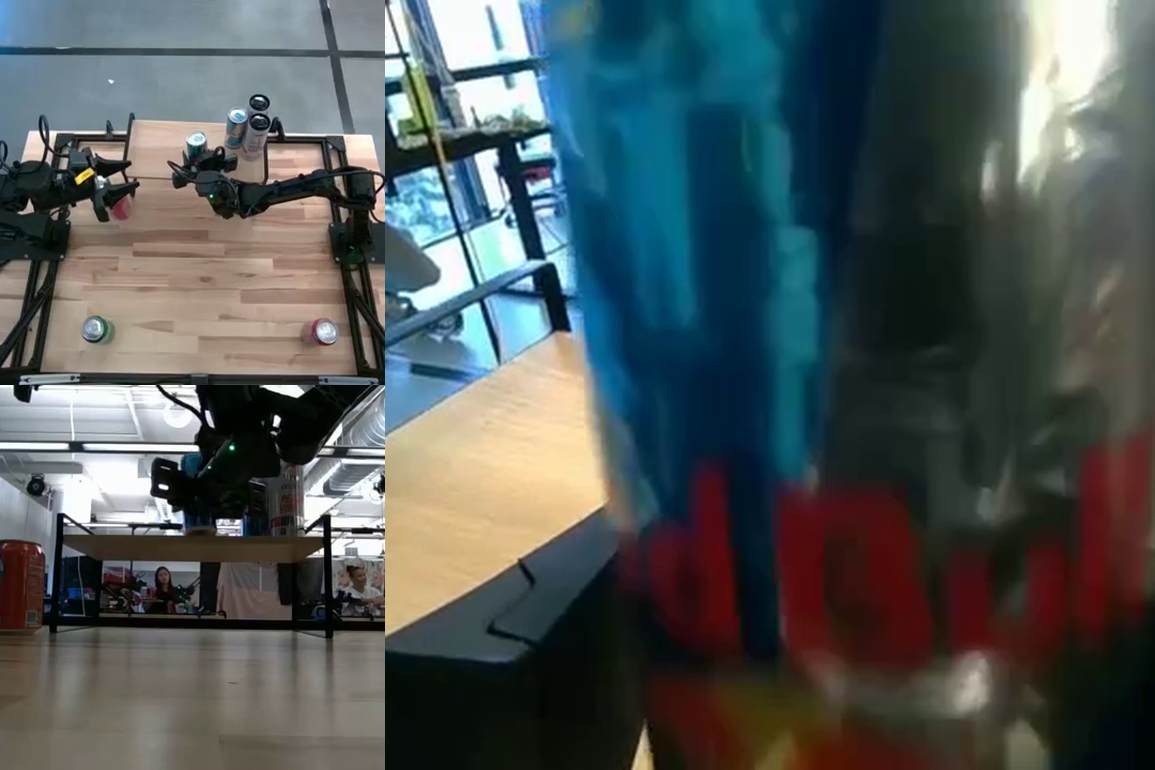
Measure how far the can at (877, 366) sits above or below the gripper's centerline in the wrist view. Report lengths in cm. Up: 3.7 cm
